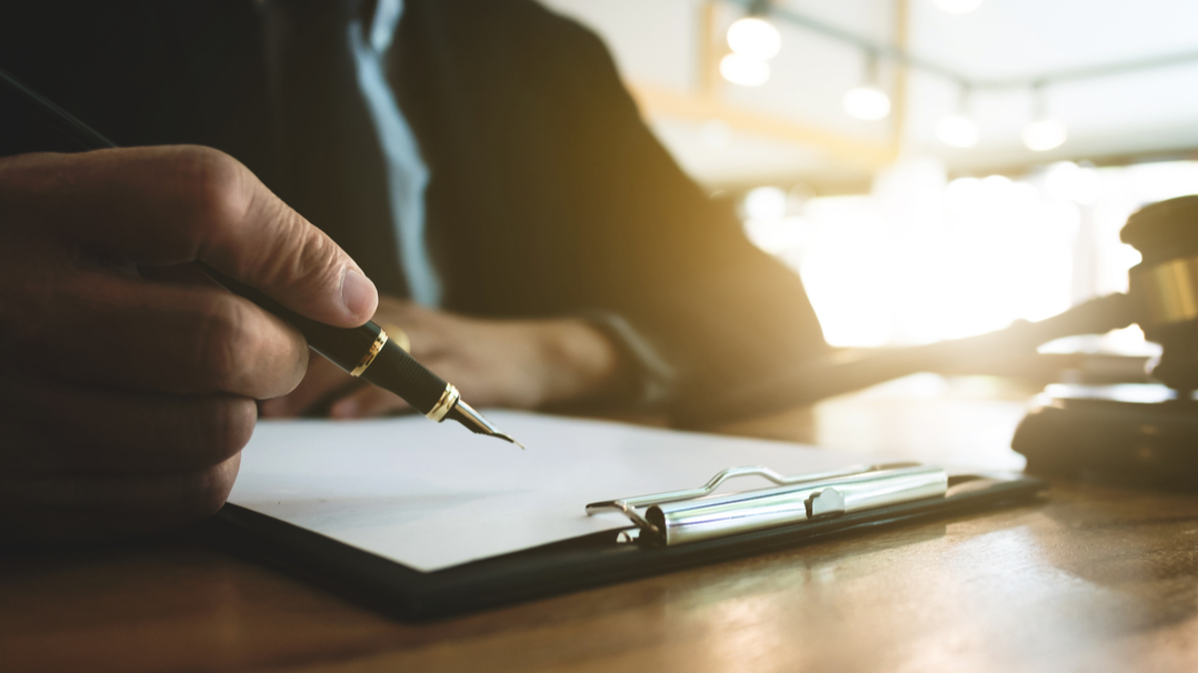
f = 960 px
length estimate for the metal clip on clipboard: 0.096m
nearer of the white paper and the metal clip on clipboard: the metal clip on clipboard
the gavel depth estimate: 0.405m
